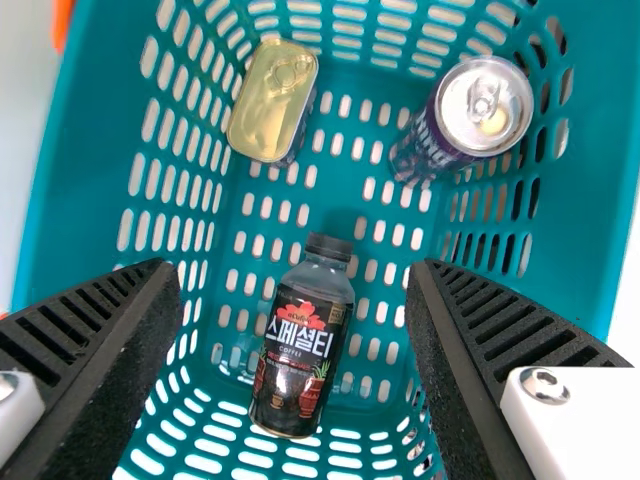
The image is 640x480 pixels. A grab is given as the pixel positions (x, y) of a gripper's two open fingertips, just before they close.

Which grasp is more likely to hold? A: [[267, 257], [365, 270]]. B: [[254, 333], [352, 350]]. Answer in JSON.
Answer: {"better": "B", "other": "slips"}

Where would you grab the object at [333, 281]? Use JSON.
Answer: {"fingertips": [[258, 315], [356, 343]]}

